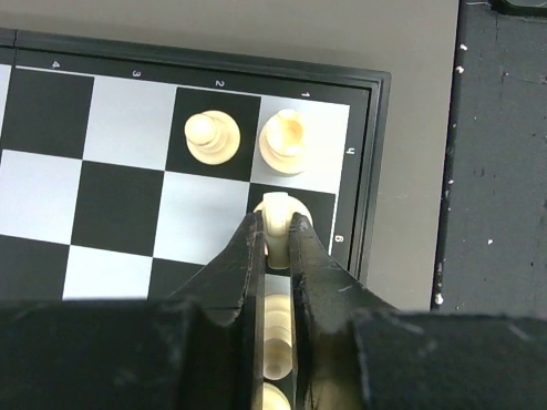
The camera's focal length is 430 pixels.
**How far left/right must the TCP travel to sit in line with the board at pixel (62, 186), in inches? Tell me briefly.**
3.5 inches to the left, roughly.

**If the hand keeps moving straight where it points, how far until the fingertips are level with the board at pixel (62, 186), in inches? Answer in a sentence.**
It's 1.1 inches.

